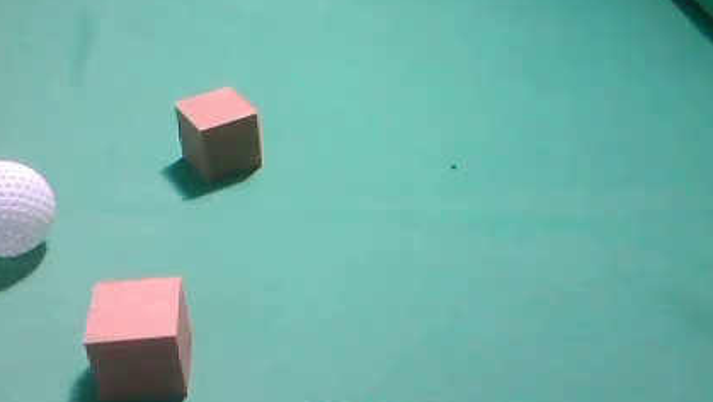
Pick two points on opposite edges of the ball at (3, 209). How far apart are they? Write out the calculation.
Real size: about 3.9 cm
Edge pixels: (3, 160), (3, 258)
Size in the image = 258 - 160 = 98 px
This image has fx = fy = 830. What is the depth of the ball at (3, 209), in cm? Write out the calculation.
Depth = focal length * real size / size in the image = 830 * 3.9 / 98 = 33.0 cm
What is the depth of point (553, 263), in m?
0.352
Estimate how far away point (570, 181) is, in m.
0.401
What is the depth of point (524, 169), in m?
0.409
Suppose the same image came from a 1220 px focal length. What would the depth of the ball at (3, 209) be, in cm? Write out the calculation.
Depth = focal length * real size / size in the image = 1220 * 3.9 / 98 = 48.6 cm
